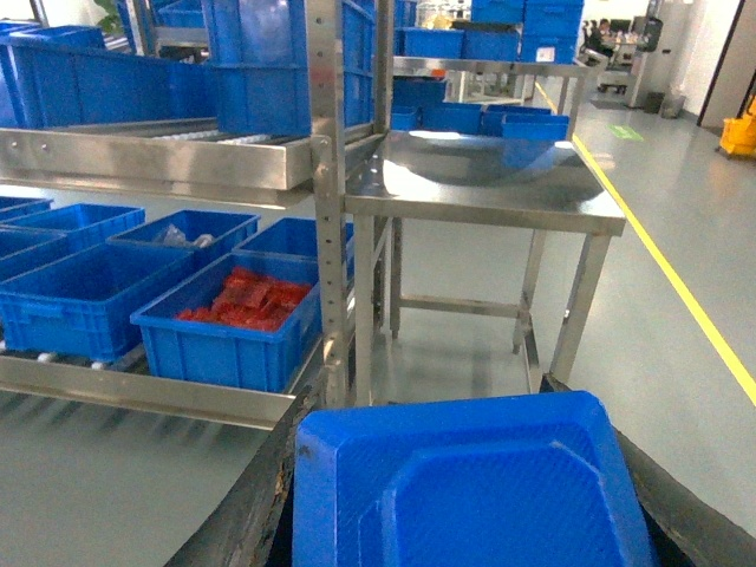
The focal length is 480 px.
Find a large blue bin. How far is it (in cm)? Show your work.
Position in the image: (504, 481)
Edge pixels: (294, 479), (631, 479)
Apparent size = 631 − 294 = 337 px
True size ≈ 4.7 cm
Distance = focal length × true size / apparent size = 480 × 4.7 / 337 = 6.7 cm
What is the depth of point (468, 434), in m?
0.06
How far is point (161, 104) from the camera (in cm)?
122.9
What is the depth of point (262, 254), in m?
1.47
